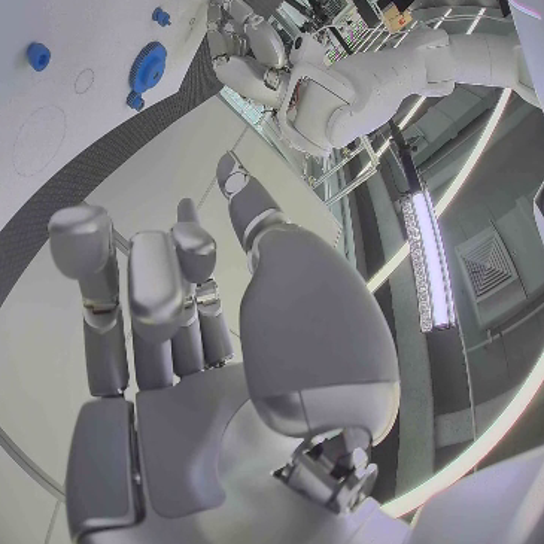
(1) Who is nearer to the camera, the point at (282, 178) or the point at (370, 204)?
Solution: the point at (282, 178)
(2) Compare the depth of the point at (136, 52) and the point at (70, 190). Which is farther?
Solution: the point at (70, 190)
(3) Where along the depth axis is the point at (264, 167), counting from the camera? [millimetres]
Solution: 1078 millimetres
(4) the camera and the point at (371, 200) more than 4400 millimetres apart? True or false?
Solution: false
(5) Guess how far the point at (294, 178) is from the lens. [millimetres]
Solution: 1163 millimetres
